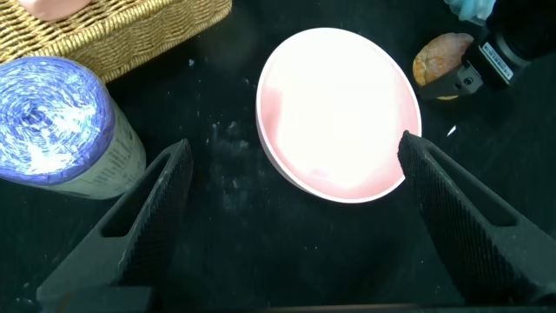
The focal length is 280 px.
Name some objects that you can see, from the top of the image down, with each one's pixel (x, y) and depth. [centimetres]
1. wicker basket: [111, 38]; 20.4 cm
2. orange brown round object: [444, 53]; 32.1 cm
3. pink object: [334, 109]; 28.9 cm
4. blue twine roll: [57, 119]; 13.1 cm

